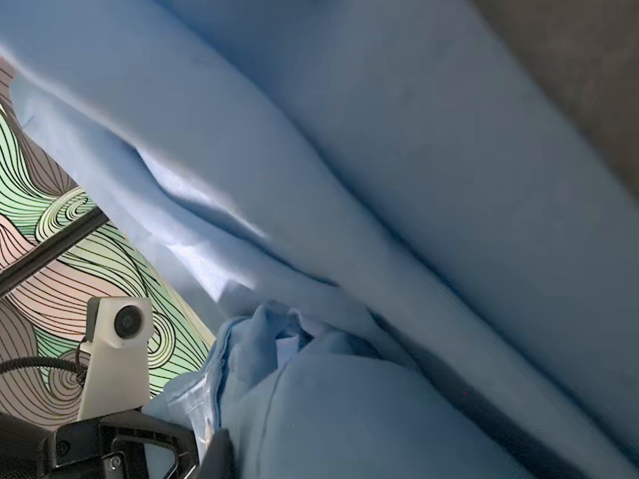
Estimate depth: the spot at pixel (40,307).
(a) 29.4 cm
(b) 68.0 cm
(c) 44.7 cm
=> b
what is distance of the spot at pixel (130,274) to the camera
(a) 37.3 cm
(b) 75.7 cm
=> b
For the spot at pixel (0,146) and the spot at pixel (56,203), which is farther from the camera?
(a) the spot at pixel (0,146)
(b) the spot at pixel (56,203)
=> b
